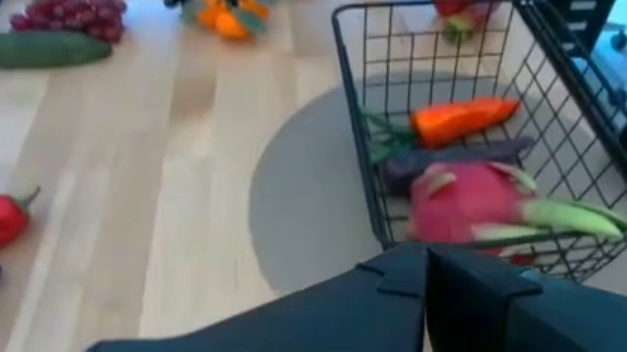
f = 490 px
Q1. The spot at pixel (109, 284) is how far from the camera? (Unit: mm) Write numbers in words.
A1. Four hundred twenty-seven millimetres

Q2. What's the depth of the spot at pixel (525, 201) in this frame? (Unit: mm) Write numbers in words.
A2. Three hundred twenty-four millimetres

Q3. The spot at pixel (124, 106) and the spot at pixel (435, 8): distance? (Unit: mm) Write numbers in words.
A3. Four hundred twenty-one millimetres

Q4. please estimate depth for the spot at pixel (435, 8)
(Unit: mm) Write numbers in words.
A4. Six hundred seventy millimetres

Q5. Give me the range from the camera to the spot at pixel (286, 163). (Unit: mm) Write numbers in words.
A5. Five hundred five millimetres

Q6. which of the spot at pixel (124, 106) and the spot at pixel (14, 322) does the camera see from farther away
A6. The spot at pixel (124, 106)

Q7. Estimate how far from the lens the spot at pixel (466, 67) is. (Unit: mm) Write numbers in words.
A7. Five hundred ninety-nine millimetres

